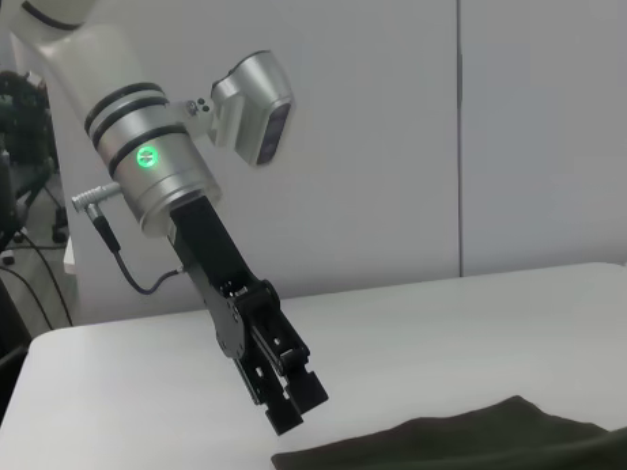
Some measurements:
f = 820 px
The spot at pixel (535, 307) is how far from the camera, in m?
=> I'd estimate 0.758 metres.
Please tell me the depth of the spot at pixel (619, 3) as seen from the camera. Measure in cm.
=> That's 84.2 centimetres.
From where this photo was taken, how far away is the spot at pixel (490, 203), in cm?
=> 87.6 centimetres.
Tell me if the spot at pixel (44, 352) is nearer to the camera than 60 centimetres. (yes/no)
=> No.
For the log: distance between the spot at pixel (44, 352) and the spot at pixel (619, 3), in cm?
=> Best guess: 64.9 centimetres.
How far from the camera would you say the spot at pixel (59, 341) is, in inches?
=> Somewhere near 29.8 inches.
